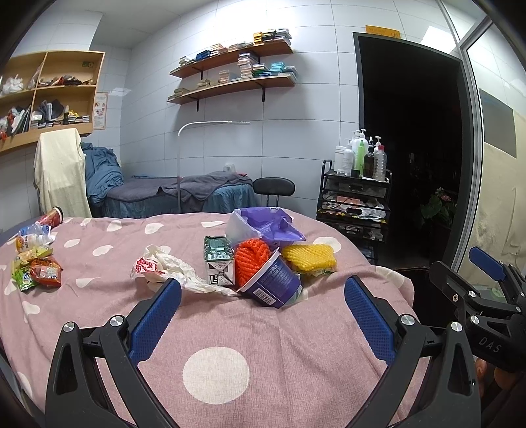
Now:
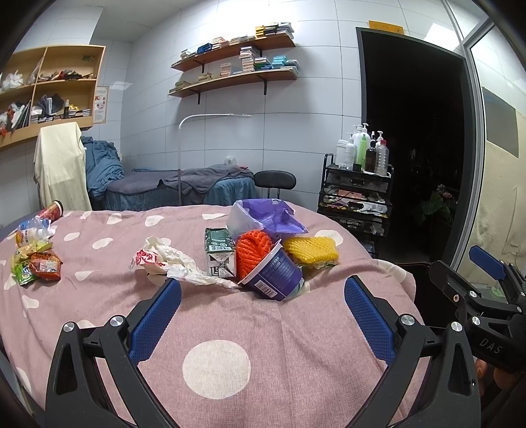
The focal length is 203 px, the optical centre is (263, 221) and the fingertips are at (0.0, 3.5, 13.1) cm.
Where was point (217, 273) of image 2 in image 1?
[216, 281]
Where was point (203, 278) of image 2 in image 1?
[203, 286]
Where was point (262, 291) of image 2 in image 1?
[260, 299]
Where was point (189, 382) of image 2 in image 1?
[189, 387]
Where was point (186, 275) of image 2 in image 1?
[185, 283]
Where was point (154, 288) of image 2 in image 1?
[154, 292]
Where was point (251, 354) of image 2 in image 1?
[249, 360]
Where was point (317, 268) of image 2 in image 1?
[315, 275]
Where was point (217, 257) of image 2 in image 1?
[216, 265]
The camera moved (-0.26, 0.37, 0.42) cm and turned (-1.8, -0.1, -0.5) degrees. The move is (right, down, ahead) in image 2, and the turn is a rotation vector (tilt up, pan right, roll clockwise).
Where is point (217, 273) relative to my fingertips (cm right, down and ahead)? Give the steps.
Same point in image 1: (216, 281)
Lens distortion: small
Corrected for the turn = (216, 281) rotated by (1.8, 0.1, 0.5) degrees = (216, 274)
Disparity in x = 216 - 217 = -1 px, too small to triangulate
Depth by eye ~ 29.0 cm
Right of the camera ~ -6.9 cm
Down from the camera ~ 7.7 cm
From the fingertips = (right, down, depth) - fingertips = (-6.9, 7.7, 29.0) - (0.0, 3.5, 13.1) = (-6.9, 4.2, 15.9) cm
Between the fingers? no
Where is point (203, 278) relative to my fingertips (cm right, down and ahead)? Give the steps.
Same point in image 1: (203, 286)
Lens distortion: small
Corrected for the turn = (203, 286) rotated by (1.8, 0.1, 0.5) degrees = (203, 278)
Disparity in x = 203 - 203 = 0 px, too small to triangulate
Depth by eye ~ 26.6 cm
Right of the camera ~ -8.3 cm
Down from the camera ~ 7.9 cm
From the fingertips = (right, down, depth) - fingertips = (-8.3, 7.9, 26.6) - (0.0, 3.5, 13.1) = (-8.3, 4.4, 13.5) cm
Between the fingers? no
